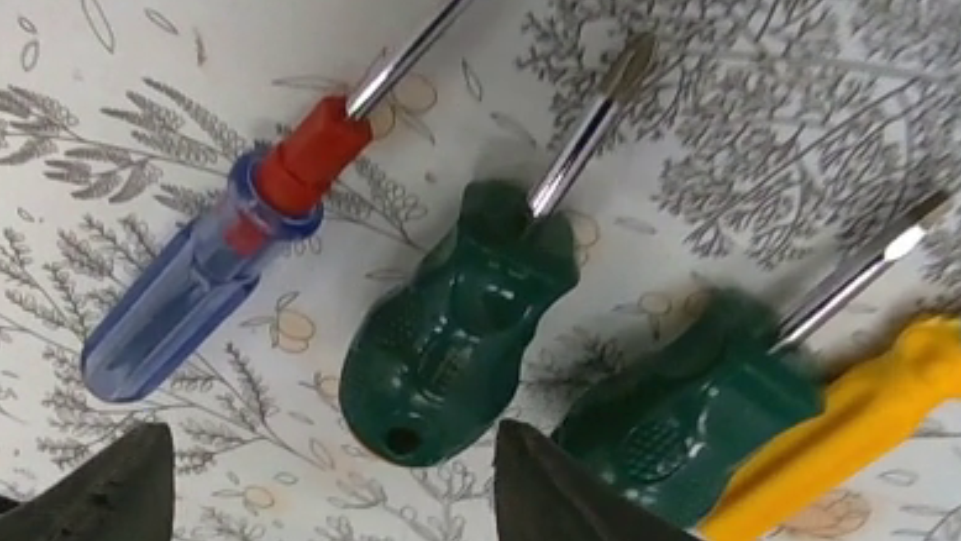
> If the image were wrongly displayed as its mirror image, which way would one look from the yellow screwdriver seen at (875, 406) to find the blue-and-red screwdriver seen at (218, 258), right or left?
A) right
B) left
A)
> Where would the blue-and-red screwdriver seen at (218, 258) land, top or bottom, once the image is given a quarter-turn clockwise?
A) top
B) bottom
A)
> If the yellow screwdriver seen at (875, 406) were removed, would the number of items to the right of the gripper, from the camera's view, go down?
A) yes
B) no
A)
